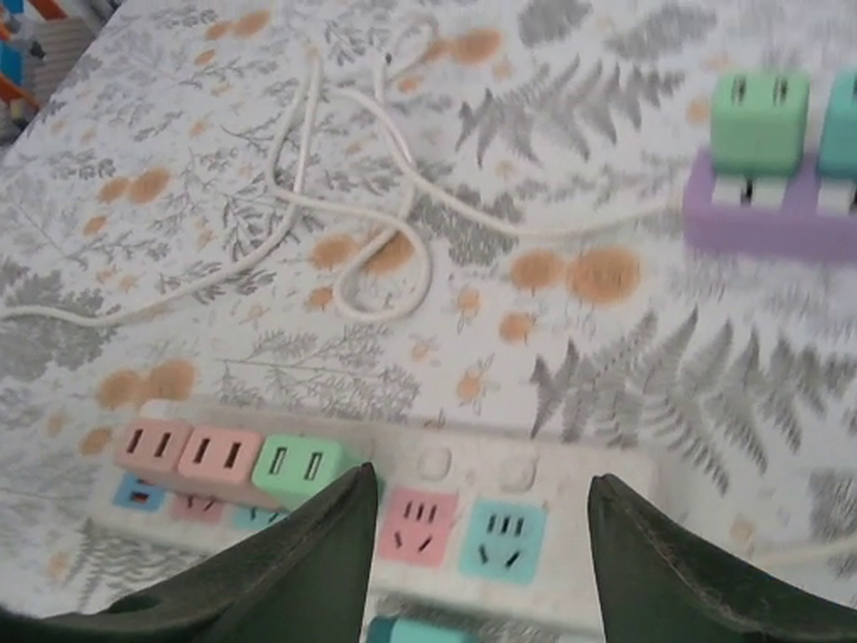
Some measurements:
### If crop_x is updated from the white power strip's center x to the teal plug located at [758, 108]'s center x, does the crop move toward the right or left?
right

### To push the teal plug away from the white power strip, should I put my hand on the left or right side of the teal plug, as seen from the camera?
left

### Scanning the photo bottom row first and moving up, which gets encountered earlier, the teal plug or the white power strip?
the white power strip

